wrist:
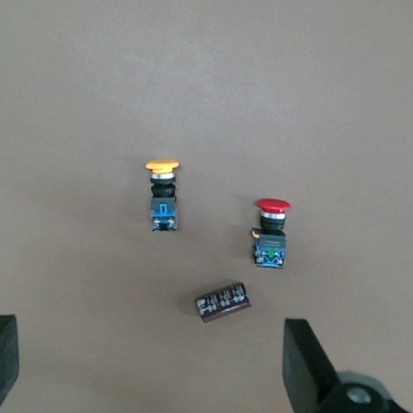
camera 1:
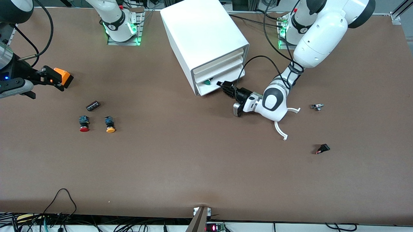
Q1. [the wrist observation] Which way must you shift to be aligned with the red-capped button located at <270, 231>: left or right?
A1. Right

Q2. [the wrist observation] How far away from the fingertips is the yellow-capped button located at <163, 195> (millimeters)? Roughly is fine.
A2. Around 363 mm

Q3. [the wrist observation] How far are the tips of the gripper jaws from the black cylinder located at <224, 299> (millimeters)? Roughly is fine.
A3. Around 390 mm

